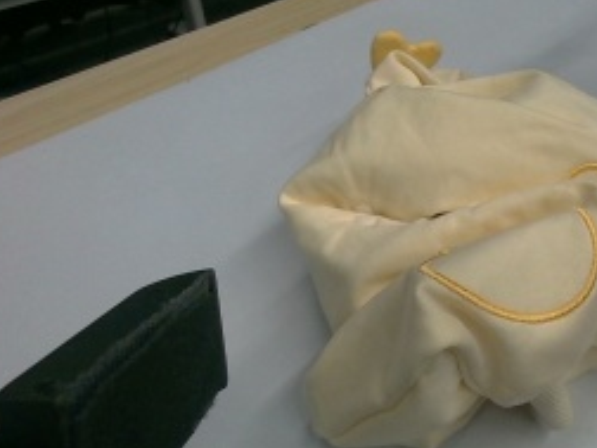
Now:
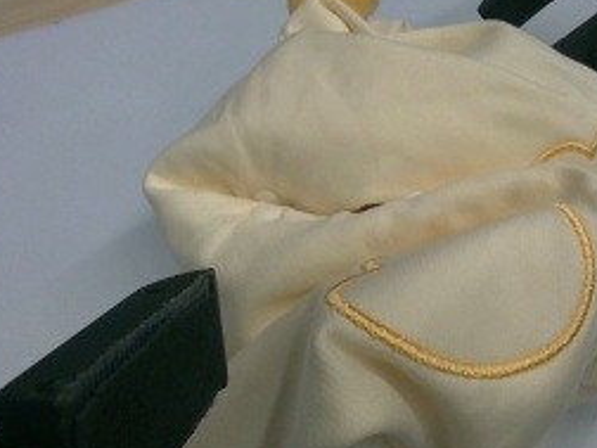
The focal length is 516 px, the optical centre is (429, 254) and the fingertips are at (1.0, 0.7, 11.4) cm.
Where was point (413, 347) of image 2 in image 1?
[476, 298]
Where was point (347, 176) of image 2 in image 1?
[424, 193]
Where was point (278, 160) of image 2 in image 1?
[374, 182]
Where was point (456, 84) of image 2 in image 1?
[502, 123]
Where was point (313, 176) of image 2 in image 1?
[400, 193]
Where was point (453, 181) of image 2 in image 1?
[502, 194]
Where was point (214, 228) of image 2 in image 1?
[331, 231]
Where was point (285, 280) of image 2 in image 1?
[384, 265]
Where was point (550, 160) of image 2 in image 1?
[576, 177]
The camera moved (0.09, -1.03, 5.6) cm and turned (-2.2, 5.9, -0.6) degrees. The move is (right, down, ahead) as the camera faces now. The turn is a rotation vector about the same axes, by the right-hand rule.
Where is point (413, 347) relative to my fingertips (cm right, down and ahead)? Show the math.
Same point in image 1: (476, 298)
Lens distortion: small
Without the rotation = (476, 298) rotated by (2.2, -5.9, 0.6) degrees = (422, 278)
Parallax in y = 278 − 347 = -69 px
Pixels from centre = 278 − 254 = 24 px
Depth = (focal length × move down − pixels from centre × move ahead) / parallax = (516 × (-1.03) − 24 × 5.6) / (-69) = (-531.48 − 134.4) / (-69) = -665.88 / (-69) = 9.7 cm
Right of the camera = (x − centre x) × depth / focal length = (413 − 429) × 9.7 / 516 = -0.3 cm
Down from the camera = (y − centre y) × depth / focal length = (347 − 254) × 9.7 / 516 = 1.7 cm
Offset = (right, down, depth) − fingertips = (-0.3, 1.7, 9.7) − (1.0, 0.7, 11.4) = (-1.3, 1.0, -1.7) cm
Would closing now pinch that exact spot? yes
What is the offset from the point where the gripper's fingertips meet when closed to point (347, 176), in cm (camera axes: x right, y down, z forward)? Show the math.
Same point in image 1: (424, 193)
Lens distortion: small
Without the rotation = (424, 193) rotated by (2.2, -5.9, 0.6) degrees = (371, 172)
Parallax in x = 371 − 347 = 24 px
Pixels from centre = 371 − 429 = -58 px
Depth = (focal length × move right − pixels from centre × move ahead) / parallax = (516 × 0.09 − (-58) × 5.6) / 24 = (46.44 − (-324.8)) / 24 = 371.24 / 24 = 15.5 cm
Right of the camera = (x − centre x) × depth / focal length = (347 − 429) × 15.5 / 516 = -2.5 cm
Down from the camera = (y − centre y) × depth / focal length = (176 − 254) × 15.5 / 516 = -2.3 cm
Offset = (right, down, depth) − fingertips = (-2.5, -2.3, 15.5) − (1.0, 0.7, 11.4) = (-3.5, -3.0, 4.1) cm
Would closing now pinch that exact spot? no
